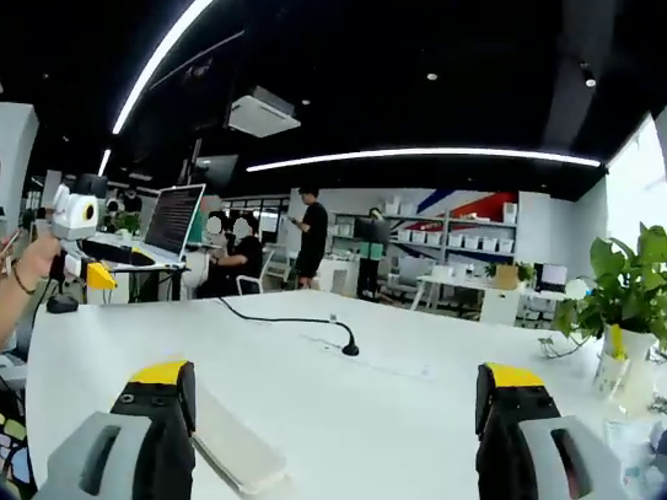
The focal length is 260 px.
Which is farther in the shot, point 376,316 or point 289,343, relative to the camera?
point 376,316

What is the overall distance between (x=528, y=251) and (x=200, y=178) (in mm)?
4733

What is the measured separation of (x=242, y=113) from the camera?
284.8cm

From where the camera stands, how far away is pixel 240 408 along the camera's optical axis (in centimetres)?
27.8

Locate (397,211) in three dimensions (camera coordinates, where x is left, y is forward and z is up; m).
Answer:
(-1.289, 5.115, 0.771)

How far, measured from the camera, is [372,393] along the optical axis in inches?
14.42

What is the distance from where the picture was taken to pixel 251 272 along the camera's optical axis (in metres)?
2.37

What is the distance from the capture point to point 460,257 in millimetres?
4324

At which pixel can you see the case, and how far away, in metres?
(236, 445), 0.206 metres

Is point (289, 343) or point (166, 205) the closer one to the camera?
point (289, 343)

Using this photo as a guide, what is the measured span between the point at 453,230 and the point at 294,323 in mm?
4485

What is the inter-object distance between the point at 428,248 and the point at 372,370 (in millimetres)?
4615

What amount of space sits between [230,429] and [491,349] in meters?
0.65

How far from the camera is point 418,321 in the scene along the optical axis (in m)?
0.87

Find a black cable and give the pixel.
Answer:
(297, 320)

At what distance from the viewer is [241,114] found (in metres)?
2.88

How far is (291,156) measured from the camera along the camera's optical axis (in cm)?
478.7

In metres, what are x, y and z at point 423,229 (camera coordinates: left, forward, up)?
(-1.753, 4.875, 0.410)

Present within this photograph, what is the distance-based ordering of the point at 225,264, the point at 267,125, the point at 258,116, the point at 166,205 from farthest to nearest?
the point at 267,125, the point at 258,116, the point at 225,264, the point at 166,205
